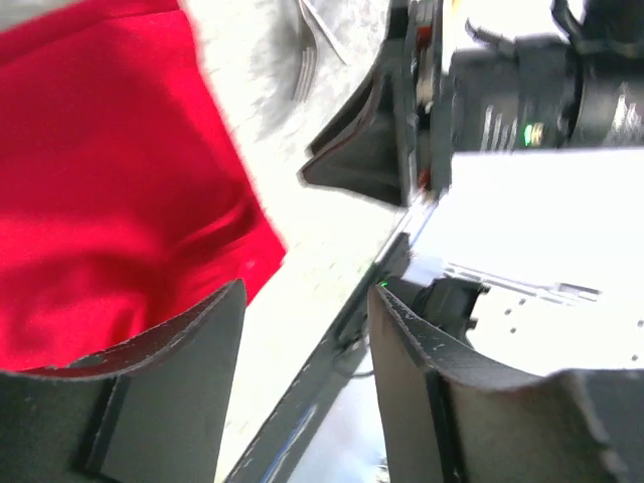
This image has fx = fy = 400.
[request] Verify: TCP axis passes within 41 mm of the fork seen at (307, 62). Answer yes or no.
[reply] Yes
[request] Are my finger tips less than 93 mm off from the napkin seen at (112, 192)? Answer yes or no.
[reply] No
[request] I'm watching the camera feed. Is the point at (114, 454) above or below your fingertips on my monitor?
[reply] Below
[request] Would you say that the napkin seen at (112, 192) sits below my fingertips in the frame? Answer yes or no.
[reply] No
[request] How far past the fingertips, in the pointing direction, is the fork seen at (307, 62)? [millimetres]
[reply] 238 mm
